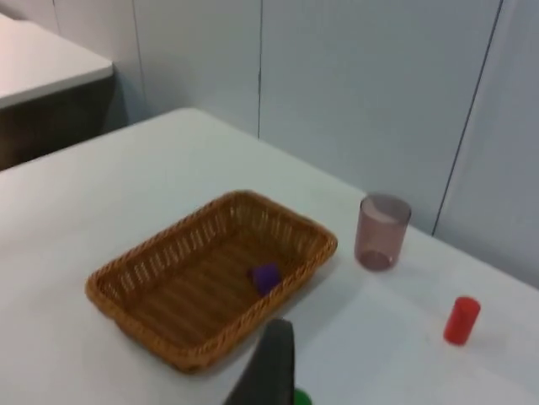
Query: Is it a mistake to try to cover the basket near column 180, row 293 with a cloth cut exactly to the outline of the cup?
Result: yes
Query: If each had a box made to fit it snugly and you swapped their boxes, which would not fit in its new box, the cup or the basket near column 180, row 293?
Result: the basket
